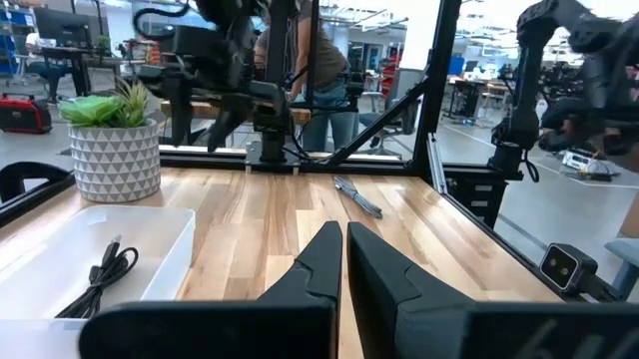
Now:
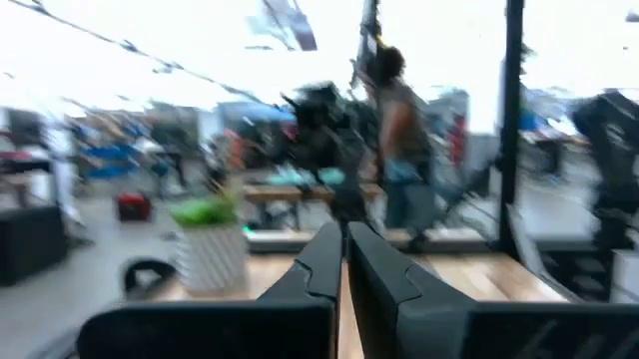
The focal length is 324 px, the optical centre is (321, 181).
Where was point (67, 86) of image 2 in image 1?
out of view
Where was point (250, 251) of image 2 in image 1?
[165, 163]
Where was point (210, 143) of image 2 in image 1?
[118, 45]
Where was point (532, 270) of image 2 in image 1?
[441, 193]
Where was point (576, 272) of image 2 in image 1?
[474, 195]
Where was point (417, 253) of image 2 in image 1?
[341, 174]
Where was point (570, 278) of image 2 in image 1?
[467, 201]
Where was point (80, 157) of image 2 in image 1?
out of view
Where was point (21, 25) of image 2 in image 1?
out of view
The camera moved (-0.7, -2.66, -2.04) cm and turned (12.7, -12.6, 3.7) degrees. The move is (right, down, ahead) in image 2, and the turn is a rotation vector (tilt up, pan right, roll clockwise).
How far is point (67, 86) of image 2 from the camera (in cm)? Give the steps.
Same point in image 1: out of view, so can't triangulate
Estimated depth ≈ 432.0 cm
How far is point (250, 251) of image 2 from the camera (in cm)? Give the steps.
Same point in image 1: (165, 163)
Lens distortion: small
Corrected for the turn = (165, 163) rotated by (-12.7, 12.6, -3.7) degrees = (246, 242)
Parallax in y = 242 − 251 = -9 px, too small to triangulate
Estimated depth ≈ 82.4 cm
